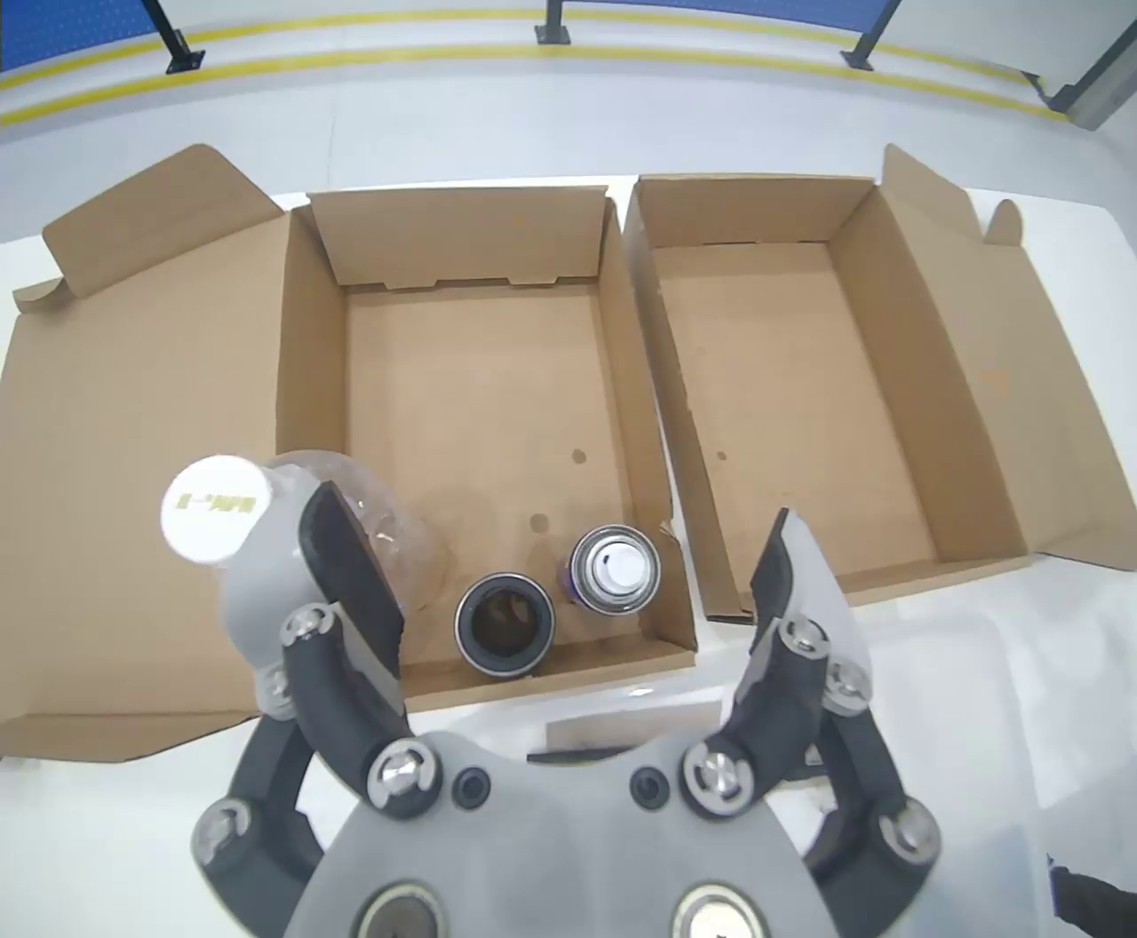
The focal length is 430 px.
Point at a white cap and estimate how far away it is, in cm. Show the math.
Position in the image: (218, 520)
Endpoints: (178, 554), (244, 459)
Size in the image = √((244 − 178)² + (554 − 459)²) = 116 px
Real size ≈ 2.9 cm
Depth = focal length × real size / size in the image = 430 × 2.9 / 116 = 10.8 cm
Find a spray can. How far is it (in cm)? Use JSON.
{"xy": [614, 568], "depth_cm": 18.4}
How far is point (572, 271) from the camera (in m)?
0.336
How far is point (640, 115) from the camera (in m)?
1.509
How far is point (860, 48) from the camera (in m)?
1.747
